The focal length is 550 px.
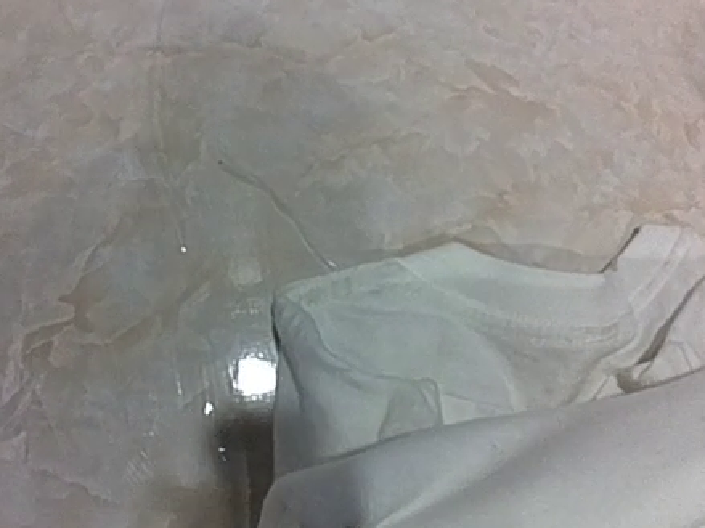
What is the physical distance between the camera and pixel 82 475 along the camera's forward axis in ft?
0.582

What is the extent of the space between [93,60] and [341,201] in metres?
0.136

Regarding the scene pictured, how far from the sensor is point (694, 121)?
11.05 inches

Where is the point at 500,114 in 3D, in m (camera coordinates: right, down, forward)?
(0.072, -0.072, 0.252)

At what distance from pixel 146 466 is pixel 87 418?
0.029 meters

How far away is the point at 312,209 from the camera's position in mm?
222

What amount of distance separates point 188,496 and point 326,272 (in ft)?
0.334

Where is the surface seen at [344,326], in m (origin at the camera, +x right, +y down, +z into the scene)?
(-0.003, 0.024, 0.209)

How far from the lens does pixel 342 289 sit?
21.2cm

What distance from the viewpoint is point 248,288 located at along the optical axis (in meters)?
0.209

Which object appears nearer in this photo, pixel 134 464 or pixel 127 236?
pixel 134 464

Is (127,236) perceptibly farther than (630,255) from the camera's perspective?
No

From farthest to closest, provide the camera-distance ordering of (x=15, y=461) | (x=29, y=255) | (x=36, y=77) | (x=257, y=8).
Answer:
(x=257, y=8) → (x=36, y=77) → (x=29, y=255) → (x=15, y=461)

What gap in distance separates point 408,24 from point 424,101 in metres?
0.047

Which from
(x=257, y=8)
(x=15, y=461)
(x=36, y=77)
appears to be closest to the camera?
(x=15, y=461)

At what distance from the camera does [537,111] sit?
0.844ft

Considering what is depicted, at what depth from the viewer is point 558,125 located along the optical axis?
0.844 ft

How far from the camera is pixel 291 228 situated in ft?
0.716

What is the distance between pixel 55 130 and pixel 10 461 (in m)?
0.142

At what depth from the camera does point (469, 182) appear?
0.238 meters

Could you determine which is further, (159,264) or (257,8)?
(257,8)

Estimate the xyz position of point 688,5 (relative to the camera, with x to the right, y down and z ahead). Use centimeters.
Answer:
(24.6, -18.8, 31.7)

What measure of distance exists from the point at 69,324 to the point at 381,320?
0.401 feet
